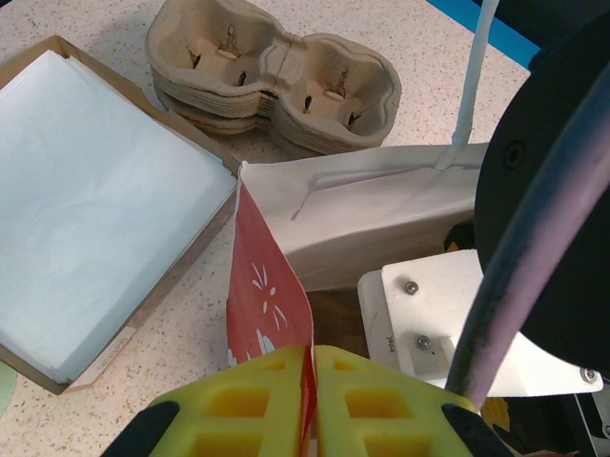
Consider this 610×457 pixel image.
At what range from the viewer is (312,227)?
156mm

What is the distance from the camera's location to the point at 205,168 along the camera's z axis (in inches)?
12.96

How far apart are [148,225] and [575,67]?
1.004 feet

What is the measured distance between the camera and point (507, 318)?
63 millimetres

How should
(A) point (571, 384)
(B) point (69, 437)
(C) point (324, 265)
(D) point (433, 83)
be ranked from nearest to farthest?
(A) point (571, 384) < (C) point (324, 265) < (B) point (69, 437) < (D) point (433, 83)

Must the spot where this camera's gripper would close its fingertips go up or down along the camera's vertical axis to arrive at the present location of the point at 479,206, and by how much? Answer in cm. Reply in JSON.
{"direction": "up", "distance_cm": 4.0}

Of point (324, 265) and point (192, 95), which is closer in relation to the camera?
point (324, 265)

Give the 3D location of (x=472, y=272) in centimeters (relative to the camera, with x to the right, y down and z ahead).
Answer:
(6.4, 1.7, 14.1)

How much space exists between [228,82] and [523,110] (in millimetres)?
306

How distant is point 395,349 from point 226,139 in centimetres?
29.6

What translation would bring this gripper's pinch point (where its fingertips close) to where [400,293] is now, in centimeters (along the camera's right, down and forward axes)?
(3.5, -0.9, 4.7)

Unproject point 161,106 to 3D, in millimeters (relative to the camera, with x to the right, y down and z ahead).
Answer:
(-135, -115, 347)

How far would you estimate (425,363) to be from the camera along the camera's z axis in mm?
131

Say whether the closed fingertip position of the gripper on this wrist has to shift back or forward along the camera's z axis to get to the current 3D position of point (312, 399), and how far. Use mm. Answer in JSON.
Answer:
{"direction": "back", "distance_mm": 17}

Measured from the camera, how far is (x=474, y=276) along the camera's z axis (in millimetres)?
140

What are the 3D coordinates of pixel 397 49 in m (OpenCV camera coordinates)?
(0.118, -0.226, 0.467)

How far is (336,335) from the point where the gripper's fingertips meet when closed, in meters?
0.226

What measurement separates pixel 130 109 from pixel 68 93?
54 millimetres

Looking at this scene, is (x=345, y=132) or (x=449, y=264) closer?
(x=449, y=264)

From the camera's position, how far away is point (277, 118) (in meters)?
0.315

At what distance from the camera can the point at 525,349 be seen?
0.132 metres

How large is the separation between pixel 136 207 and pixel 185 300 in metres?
0.090

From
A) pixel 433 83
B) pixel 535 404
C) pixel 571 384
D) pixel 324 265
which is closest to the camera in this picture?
pixel 571 384

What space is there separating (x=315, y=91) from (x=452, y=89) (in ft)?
0.685

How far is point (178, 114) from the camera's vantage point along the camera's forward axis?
31.8 cm

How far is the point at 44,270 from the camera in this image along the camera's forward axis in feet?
0.937

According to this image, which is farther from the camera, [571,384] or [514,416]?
[514,416]
